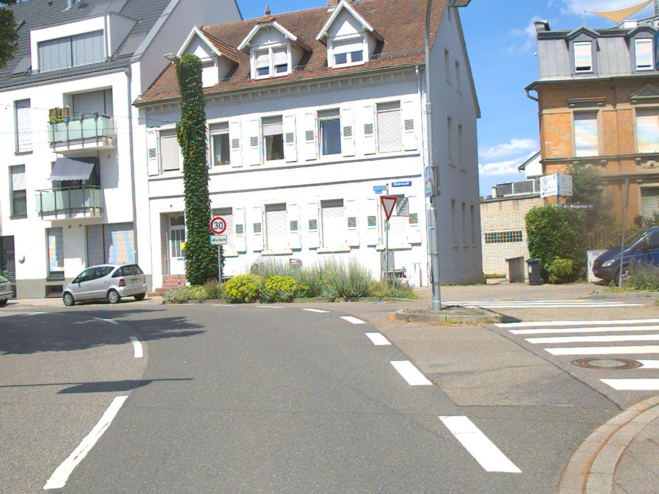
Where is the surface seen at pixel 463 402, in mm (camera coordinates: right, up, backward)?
(1267, -1409, -6842)

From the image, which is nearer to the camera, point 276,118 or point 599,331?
point 599,331

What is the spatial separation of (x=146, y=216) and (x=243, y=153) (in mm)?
5563

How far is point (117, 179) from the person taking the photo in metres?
33.3

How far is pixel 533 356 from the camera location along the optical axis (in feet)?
30.0

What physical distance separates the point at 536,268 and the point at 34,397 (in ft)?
72.0

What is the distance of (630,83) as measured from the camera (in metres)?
30.8

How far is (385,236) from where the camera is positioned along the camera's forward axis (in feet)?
95.9

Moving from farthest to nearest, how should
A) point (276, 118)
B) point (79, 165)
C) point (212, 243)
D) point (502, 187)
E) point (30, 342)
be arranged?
point (502, 187)
point (79, 165)
point (276, 118)
point (212, 243)
point (30, 342)

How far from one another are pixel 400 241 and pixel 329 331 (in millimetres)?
16823

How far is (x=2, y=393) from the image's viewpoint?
25.8ft

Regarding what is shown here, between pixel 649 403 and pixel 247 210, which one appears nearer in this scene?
pixel 649 403

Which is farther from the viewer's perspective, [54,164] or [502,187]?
[502,187]

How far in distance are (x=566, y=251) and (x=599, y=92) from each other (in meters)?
8.06

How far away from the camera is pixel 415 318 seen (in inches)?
546

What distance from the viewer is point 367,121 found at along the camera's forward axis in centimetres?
2930

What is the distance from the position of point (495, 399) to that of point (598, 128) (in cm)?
2670

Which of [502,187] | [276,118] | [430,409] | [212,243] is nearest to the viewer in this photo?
[430,409]

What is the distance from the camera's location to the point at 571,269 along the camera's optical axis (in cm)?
2662

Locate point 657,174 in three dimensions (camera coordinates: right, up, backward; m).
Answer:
(13.80, 2.89, -30.68)

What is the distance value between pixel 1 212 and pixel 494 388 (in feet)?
111

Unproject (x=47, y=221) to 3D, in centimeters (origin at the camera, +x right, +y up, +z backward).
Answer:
(-1335, 116, -3355)

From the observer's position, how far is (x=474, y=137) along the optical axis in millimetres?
38686
